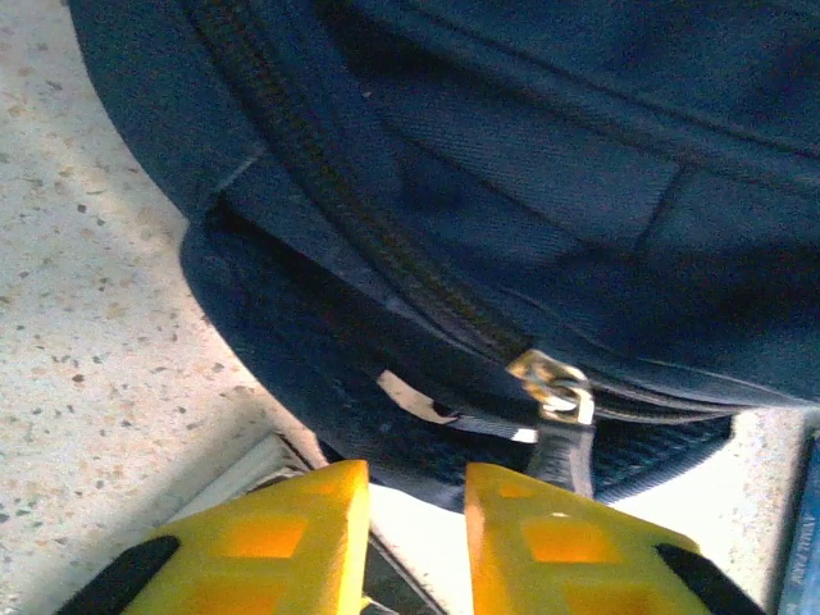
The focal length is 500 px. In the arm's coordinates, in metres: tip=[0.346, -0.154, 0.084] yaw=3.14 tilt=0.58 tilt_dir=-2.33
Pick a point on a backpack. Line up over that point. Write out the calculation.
Backpack: at (540, 212)
Going straight down, the gripper lands at: (402, 476)
Gap right in the picture ~ 0.026 m
Gap up in the picture ~ 0.053 m
Picture right, in the arm's axes = (cos(yaw), sin(yaw)) = (cos(3.14), sin(3.14)) = (-1.000, 0.002)
Picture up, in the arm's axes = (-sin(yaw), cos(yaw)) = (-0.002, -1.000)
Move = gap right * picture right + gap up * picture up = 0.026 * (-1.000, 0.002) + 0.053 * (-0.002, -1.000) = (-0.026, -0.053) m
New position = tip + move = (0.346, -0.154) + (-0.026, -0.053) = (0.320, -0.207) m
Distance to move = sqrt((-0.026)**2 + (-0.053)**2) = 0.059 m
Lined up before the move (within 0.02 m)? 0.059 >= 0.02, so no
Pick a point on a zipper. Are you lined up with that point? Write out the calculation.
Zipper: at (251, 64)
Going straight down, the gripper lands at: (402, 476)
Gap right in the picture ~ -0.028 m
Gap up in the picture ~ 0.073 m
Picture right, in the arm's axes = (cos(yaw), sin(yaw)) = (cos(3.14), sin(3.14)) = (-1.000, 0.002)
Picture up, in the arm's axes = (-sin(yaw), cos(yaw)) = (-0.002, -1.000)
Move = gap right * picture right + gap up * picture up = -0.028 * (-1.000, 0.002) + 0.073 * (-0.002, -1.000) = (0.028, -0.073) m
New position = tip + move = (0.346, -0.154) + (0.028, -0.073) = (0.374, -0.227) m
Distance to move = sqrt(0.028**2 + (-0.073)**2) = 0.078 m
Lined up (within 0.02 m)? 0.078 >= 0.02, so no
